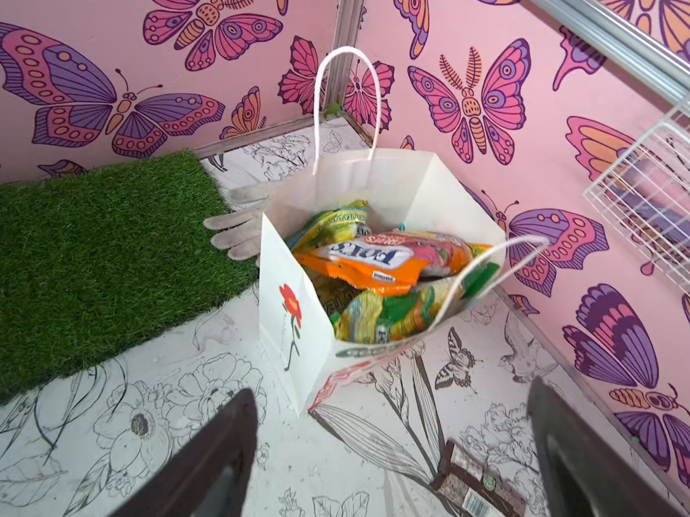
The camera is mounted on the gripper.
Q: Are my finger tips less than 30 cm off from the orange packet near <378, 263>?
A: yes
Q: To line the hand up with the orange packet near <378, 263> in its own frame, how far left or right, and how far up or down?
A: 0.9 cm left, then 6.5 cm down
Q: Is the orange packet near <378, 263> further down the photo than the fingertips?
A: no
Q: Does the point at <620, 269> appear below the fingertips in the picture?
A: no
